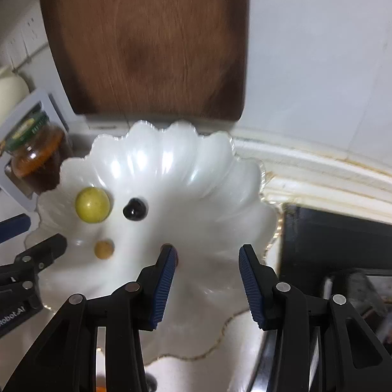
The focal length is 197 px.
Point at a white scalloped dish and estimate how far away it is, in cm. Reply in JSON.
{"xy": [179, 155], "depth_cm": 26.6}
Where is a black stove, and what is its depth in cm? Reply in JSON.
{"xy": [363, 264], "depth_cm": 18.2}
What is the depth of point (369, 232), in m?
0.20
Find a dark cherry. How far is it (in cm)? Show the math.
Pixel: (135, 209)
Opposite edges: (127, 203), (145, 217)
Apparent span = √((145 - 127)² + (217 - 203)²) = 23 px
Physical span ≈ 2.7 cm
Depth = focal length · physical span / apparent span = 197 · 2.7 / 23 = 23.1 cm
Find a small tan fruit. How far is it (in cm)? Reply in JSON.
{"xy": [103, 248], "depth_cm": 20.7}
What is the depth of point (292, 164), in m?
0.26
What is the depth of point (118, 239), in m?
0.23
